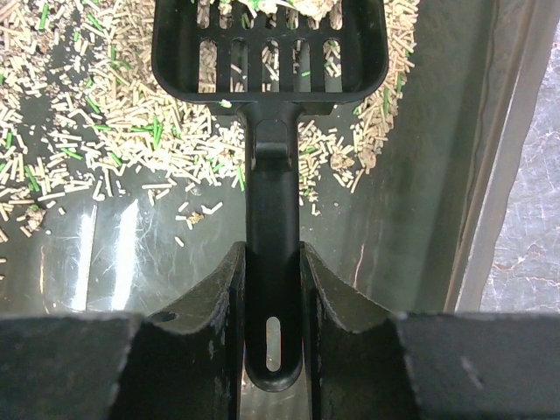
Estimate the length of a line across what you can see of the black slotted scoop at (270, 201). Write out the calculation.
Actual size ≈ 16.5 cm
Endpoints: (270, 24), (270, 390)
Apparent size = 390 - 24 = 366 px
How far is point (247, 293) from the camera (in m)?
0.129
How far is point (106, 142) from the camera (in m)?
0.182
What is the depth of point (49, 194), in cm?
18.0
